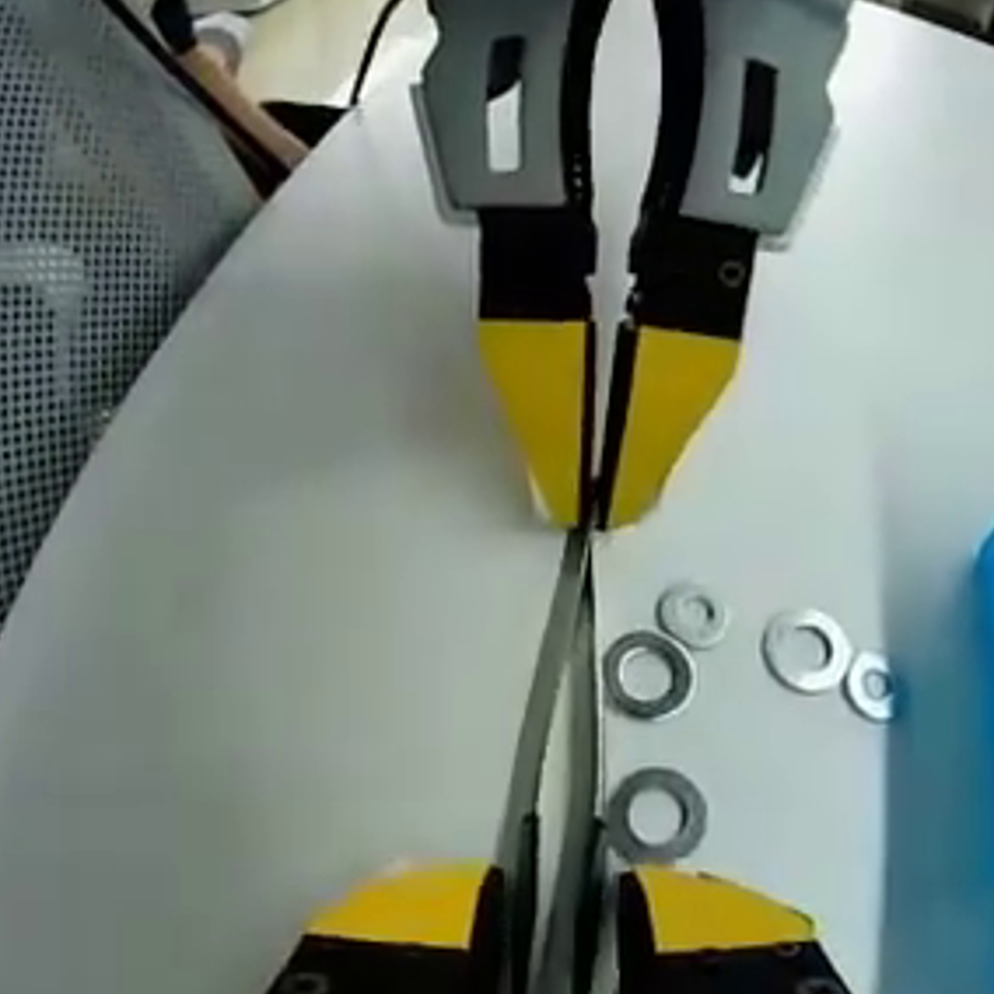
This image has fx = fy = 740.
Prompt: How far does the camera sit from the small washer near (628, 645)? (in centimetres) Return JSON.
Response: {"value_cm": 15.0}

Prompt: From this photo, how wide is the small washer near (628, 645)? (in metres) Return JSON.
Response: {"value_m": 0.019}

